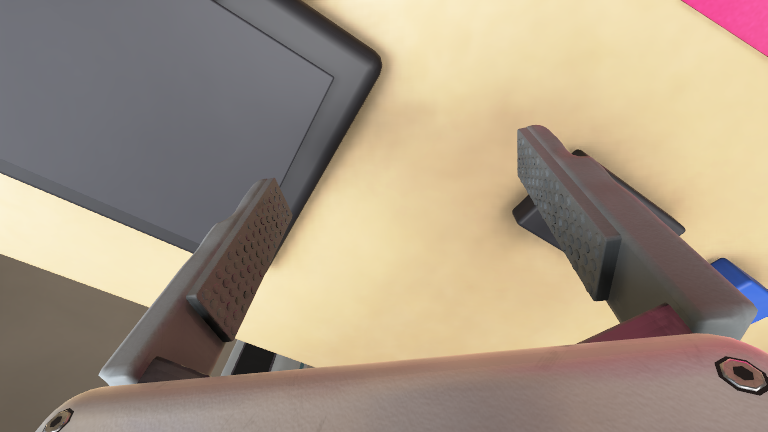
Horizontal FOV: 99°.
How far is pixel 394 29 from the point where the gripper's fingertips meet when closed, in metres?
0.090

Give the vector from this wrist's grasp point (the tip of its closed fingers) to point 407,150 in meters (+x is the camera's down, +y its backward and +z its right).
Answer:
(-0.026, -0.072, 0.011)

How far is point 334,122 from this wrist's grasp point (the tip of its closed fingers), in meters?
0.065

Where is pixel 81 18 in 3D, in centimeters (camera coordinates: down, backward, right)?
(-9.8, -16.2, -15.0)

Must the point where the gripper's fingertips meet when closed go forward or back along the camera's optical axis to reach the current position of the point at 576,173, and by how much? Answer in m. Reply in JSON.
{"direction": "back", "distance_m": 0.050}

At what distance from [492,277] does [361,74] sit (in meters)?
0.197

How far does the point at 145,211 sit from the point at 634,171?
1.100 ft

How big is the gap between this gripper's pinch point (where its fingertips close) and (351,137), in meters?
0.081

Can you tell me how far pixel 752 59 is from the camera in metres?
0.178

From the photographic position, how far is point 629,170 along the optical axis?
0.716 feet

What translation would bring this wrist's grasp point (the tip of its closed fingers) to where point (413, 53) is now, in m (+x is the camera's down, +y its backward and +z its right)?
(-0.074, -0.039, 0.012)

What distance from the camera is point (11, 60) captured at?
0.175 m

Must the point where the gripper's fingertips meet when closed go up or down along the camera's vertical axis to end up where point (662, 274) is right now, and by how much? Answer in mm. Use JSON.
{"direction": "down", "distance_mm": 28}

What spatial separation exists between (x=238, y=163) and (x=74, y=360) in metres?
1.509

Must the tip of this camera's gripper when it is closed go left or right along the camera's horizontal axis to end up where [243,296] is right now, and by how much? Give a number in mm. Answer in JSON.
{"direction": "left", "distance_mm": 52}

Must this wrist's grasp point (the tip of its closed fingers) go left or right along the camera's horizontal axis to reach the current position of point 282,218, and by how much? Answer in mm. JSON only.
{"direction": "left", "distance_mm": 50}

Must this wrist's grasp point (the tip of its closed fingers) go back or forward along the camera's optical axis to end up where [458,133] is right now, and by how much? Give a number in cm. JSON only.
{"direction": "forward", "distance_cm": 6.4}

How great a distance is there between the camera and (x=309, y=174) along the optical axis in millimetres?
209

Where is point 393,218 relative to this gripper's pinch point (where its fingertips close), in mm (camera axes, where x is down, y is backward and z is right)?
(19, -105, 3)

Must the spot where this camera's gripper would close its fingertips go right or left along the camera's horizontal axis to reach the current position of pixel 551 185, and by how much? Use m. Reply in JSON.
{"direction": "right", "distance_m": 0.047}
